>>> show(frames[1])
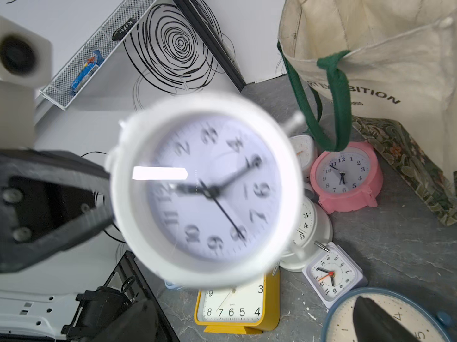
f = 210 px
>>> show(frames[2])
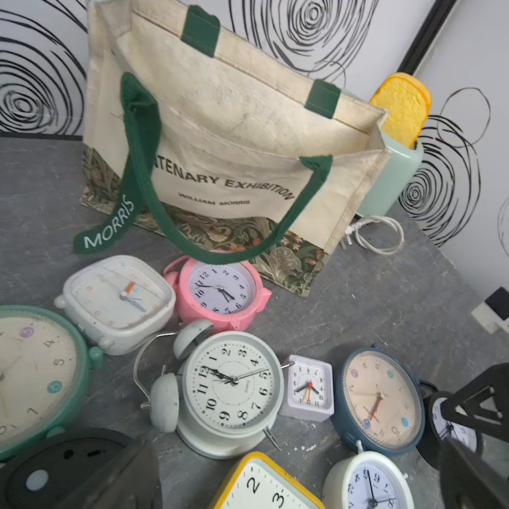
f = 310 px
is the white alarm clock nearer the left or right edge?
Left.
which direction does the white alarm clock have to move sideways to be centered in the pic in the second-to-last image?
Left.
